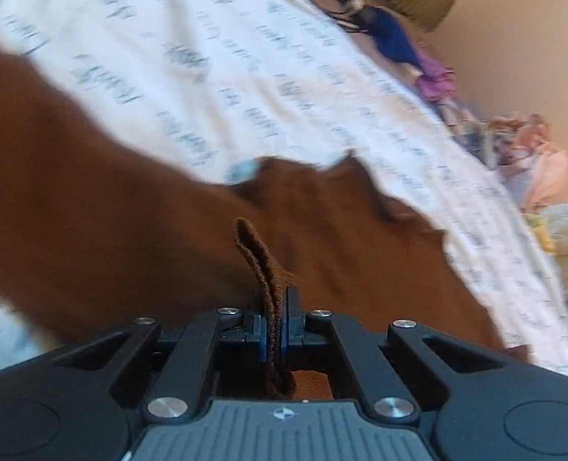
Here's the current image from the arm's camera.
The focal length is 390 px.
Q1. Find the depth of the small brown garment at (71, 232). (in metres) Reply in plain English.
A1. Along the camera's viewing axis, the small brown garment at (71, 232) is 0.141 m out.

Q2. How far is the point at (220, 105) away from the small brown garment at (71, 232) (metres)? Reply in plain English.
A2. The real-world distance between the point at (220, 105) and the small brown garment at (71, 232) is approximately 0.145 m.

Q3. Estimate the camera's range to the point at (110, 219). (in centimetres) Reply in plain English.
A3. Relative to the camera, the point at (110, 219) sits at a depth of 15.1 cm.

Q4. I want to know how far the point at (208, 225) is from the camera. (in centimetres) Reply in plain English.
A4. The point at (208, 225) lies at roughly 17.0 cm from the camera.

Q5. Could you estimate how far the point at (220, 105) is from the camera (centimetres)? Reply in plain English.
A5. The estimated depth of the point at (220, 105) from the camera is 25.0 cm.

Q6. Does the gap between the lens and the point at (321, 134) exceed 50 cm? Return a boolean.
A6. False

